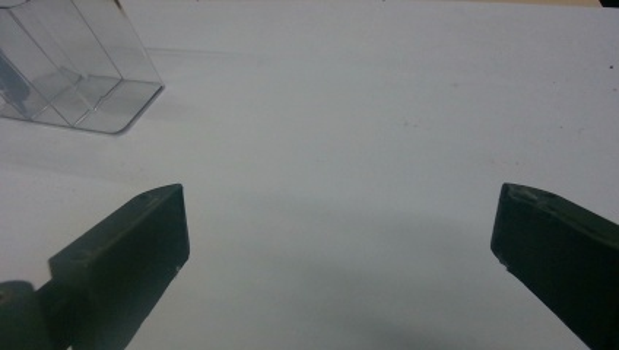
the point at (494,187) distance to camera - 16.0 cm
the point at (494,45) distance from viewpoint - 23.5 cm
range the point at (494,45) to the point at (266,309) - 24.1 cm
